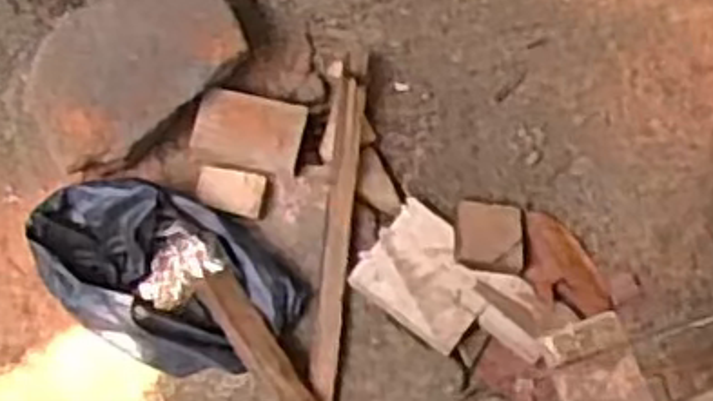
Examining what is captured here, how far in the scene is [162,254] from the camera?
3.265 feet

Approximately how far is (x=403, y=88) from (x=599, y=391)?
24.71 inches

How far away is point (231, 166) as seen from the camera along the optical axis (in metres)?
1.001

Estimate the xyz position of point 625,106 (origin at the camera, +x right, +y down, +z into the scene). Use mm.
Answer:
(251, -88, 1028)

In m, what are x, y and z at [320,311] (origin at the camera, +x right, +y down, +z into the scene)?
(-0.032, 0.098, 0.981)

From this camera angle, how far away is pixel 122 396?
990 millimetres

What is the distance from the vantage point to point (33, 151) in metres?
1.029

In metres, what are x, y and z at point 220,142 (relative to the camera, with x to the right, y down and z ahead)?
(-0.122, -0.052, 0.987)

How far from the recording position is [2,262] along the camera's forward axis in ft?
3.313

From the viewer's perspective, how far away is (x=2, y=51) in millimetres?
1067

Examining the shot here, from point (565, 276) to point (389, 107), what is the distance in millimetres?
226

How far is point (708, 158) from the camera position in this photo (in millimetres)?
1021

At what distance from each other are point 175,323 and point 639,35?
50.4 centimetres

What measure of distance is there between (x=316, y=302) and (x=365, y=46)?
24.7 cm

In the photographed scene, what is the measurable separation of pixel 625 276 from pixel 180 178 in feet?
1.364

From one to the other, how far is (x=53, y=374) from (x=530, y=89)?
511mm

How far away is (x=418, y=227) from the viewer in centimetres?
99.6

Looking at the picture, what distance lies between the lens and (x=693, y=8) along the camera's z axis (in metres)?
1.030
